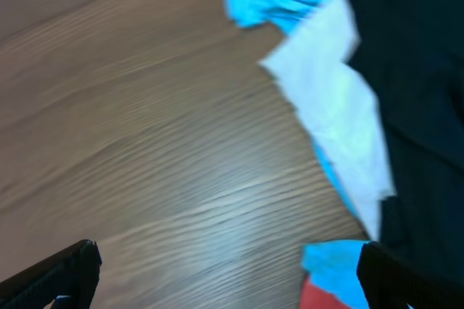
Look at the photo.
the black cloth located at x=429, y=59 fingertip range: 35.4 cm
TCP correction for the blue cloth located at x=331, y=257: 10.7 cm to the right; 15.1 cm down
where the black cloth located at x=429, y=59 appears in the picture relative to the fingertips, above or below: above
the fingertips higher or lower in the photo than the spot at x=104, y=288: higher
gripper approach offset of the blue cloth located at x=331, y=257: 14.9 cm
